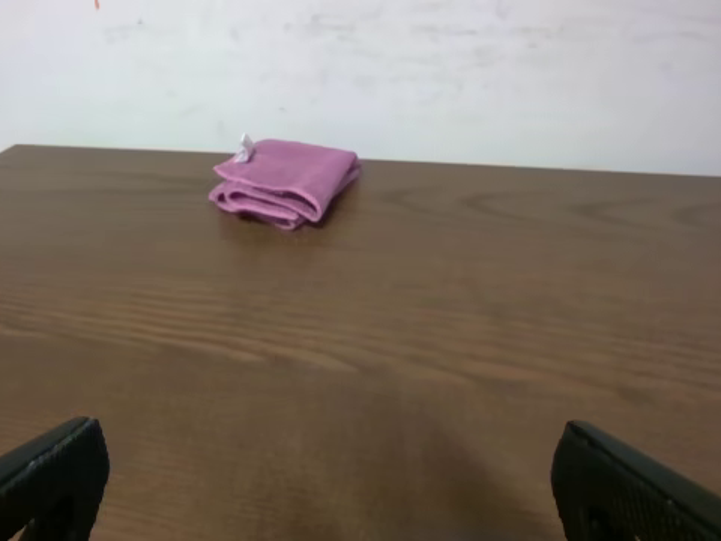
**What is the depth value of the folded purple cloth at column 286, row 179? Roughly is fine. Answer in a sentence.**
It's roughly 46 cm from the lens.

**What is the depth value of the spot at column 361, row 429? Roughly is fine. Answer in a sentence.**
It's roughly 29 cm from the lens.

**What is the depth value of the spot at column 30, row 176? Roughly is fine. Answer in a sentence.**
It's roughly 57 cm from the lens.

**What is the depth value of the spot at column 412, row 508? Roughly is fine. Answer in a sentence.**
It's roughly 25 cm from the lens.

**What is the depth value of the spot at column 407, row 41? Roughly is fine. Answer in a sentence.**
It's roughly 56 cm from the lens.

